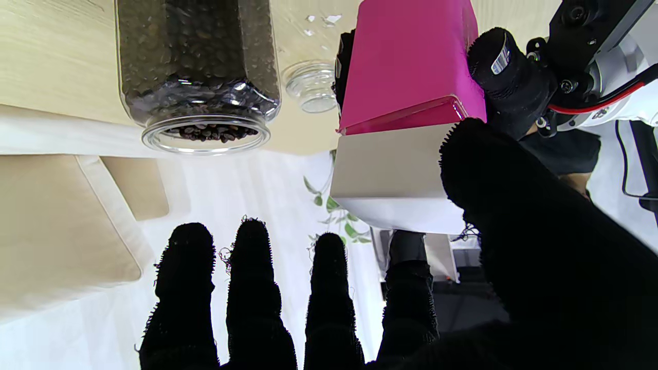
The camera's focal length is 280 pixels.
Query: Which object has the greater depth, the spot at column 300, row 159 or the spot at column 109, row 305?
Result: the spot at column 300, row 159
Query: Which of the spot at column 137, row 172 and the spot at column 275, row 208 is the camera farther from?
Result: the spot at column 275, row 208
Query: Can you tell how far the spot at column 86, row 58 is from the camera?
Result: 31.4 centimetres
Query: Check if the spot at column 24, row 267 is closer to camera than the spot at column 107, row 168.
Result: yes
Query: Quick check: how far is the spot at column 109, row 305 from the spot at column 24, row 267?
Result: 11.6 centimetres
